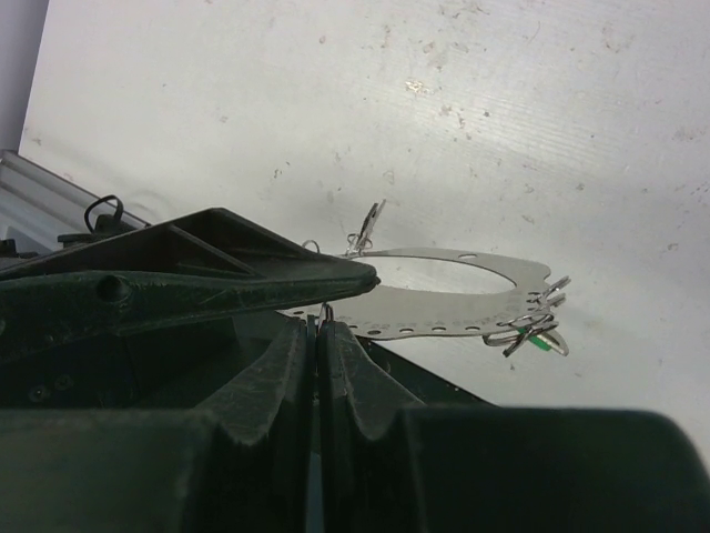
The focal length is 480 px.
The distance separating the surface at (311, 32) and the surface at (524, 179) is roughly 23.5 cm.
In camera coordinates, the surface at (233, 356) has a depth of 19.0 cm.
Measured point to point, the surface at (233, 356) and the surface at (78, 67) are 52.3 cm apart.
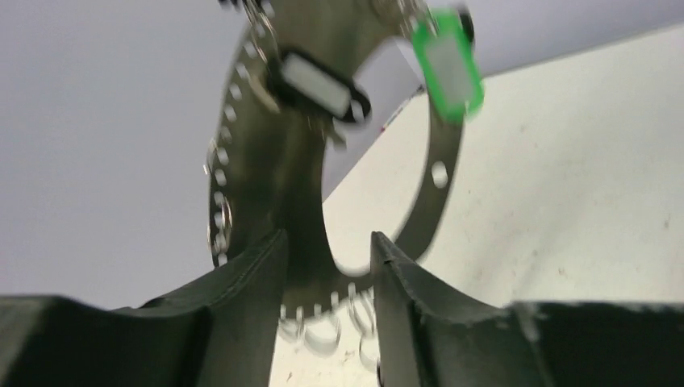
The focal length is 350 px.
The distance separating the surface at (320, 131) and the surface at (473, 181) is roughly 40.0 cm.
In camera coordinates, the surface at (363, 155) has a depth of 88.4 cm.
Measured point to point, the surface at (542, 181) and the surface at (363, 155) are 51.1 cm apart.
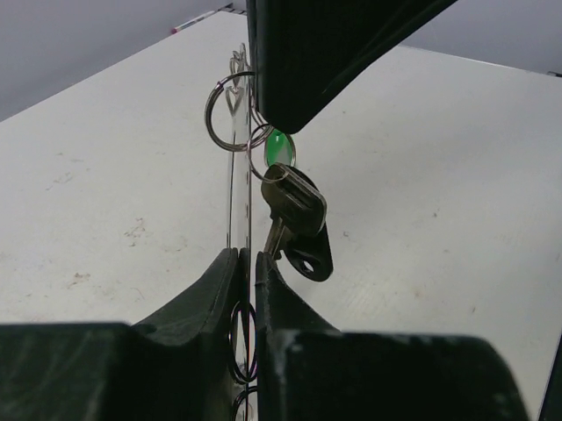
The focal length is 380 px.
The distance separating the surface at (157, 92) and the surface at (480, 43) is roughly 52.5 cm.
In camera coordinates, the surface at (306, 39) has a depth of 9.1 cm.
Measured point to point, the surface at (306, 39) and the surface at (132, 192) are 36.8 cm apart.
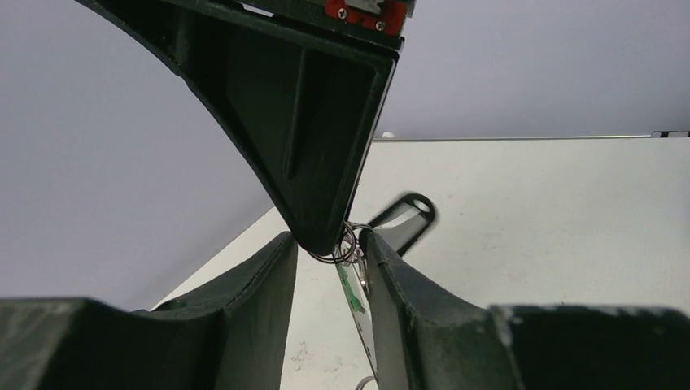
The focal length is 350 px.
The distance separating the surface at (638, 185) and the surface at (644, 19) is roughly 25.0 cm.
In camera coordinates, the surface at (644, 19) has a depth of 49.8 cm.
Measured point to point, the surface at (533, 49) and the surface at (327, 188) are 64.0 cm apart.
